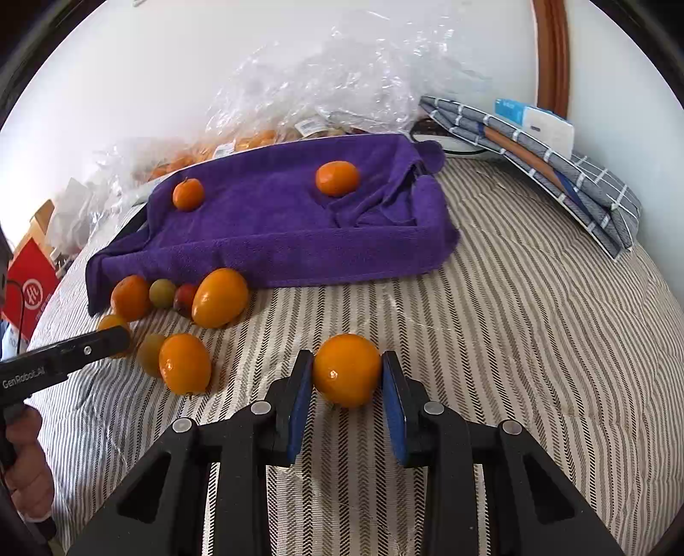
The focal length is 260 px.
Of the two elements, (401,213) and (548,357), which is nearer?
(548,357)

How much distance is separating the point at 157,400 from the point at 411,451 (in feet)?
0.491

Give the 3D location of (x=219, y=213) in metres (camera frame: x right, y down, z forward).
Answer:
(-0.135, -0.082, 0.249)

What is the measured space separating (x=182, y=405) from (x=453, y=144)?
14.90 inches

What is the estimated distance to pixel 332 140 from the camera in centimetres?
28.0

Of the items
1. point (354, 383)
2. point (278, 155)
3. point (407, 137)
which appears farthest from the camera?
point (278, 155)

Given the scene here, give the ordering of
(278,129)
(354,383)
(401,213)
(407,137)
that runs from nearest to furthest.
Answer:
1. (354,383)
2. (401,213)
3. (407,137)
4. (278,129)

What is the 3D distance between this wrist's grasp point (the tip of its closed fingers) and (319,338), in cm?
2.4

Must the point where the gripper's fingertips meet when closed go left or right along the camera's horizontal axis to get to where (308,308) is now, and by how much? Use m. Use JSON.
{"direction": "left", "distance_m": 0.024}

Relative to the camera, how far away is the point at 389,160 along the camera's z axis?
25.7 centimetres

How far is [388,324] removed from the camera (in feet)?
0.474

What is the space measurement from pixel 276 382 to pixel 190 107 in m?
0.566

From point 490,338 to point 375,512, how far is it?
10.6cm

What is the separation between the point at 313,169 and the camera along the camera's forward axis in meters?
0.281

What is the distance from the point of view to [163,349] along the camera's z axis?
121 millimetres

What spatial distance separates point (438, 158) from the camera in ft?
0.831

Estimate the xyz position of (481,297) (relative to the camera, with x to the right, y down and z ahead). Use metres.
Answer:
(0.084, 0.004, 0.149)

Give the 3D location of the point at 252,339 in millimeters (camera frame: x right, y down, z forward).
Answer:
(-56, 29, 148)

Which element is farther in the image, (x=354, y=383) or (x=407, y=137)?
(x=407, y=137)

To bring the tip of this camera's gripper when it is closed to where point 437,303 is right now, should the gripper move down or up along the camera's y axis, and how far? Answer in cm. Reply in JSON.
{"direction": "up", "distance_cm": 2.9}

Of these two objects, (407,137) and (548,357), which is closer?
(548,357)

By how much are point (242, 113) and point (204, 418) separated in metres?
0.472

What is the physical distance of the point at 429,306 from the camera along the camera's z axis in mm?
150

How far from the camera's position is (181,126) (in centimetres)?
38.9

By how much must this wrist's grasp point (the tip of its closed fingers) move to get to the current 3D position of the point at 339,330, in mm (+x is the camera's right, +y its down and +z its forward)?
(-5, -15, 17)

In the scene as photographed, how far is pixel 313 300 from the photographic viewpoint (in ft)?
0.536

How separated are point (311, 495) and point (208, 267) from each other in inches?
6.03
